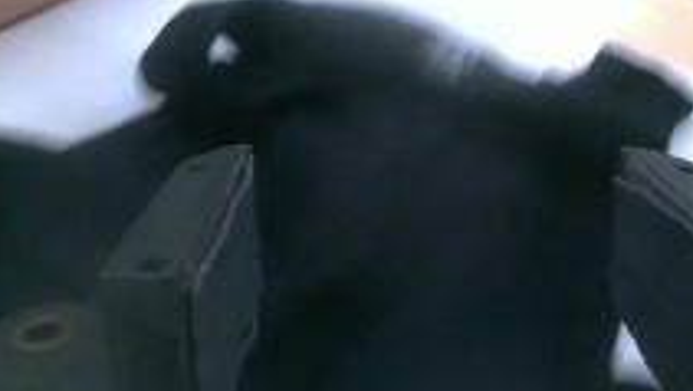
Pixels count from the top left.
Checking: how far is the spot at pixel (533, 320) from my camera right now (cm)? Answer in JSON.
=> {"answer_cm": 23.5}
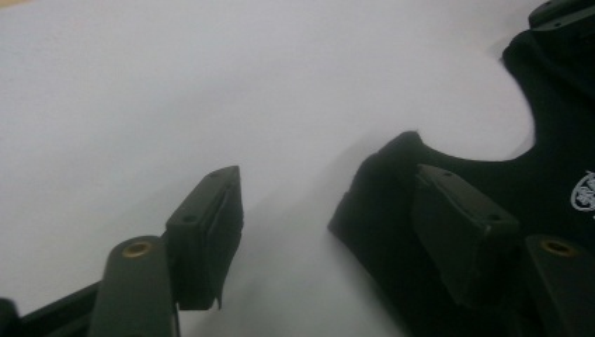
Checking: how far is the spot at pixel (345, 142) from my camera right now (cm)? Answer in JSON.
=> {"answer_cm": 14.5}
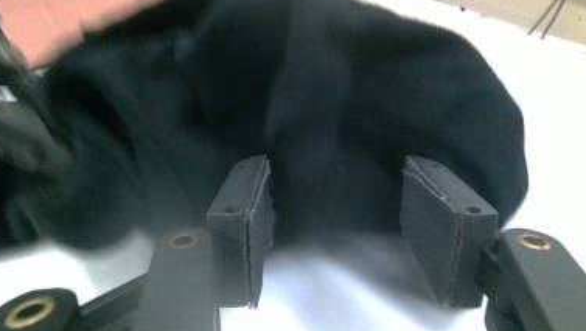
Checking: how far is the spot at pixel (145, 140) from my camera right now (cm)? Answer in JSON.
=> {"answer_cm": 11.9}
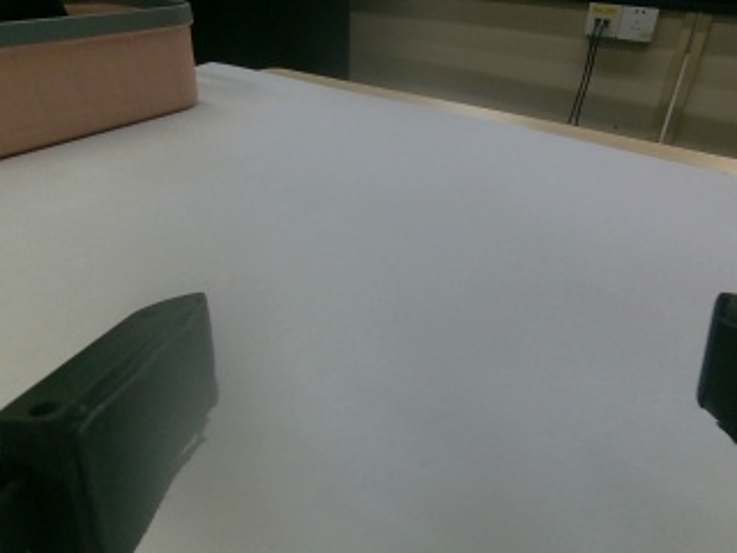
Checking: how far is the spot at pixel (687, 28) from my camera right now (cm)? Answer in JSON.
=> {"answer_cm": 119.2}
